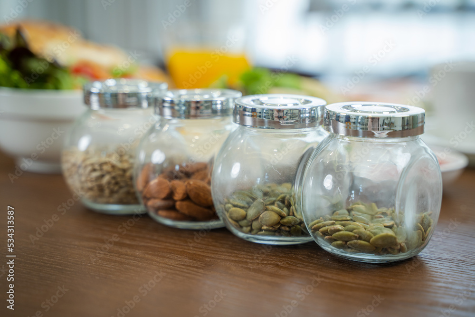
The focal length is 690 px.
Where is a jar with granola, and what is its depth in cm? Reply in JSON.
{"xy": [109, 143], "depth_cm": 48.7}
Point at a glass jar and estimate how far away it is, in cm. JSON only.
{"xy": [372, 183], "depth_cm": 38.7}
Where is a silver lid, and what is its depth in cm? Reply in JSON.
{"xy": [374, 119], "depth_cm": 38.2}
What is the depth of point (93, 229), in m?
0.46
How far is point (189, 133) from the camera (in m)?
0.46
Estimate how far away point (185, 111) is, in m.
0.45
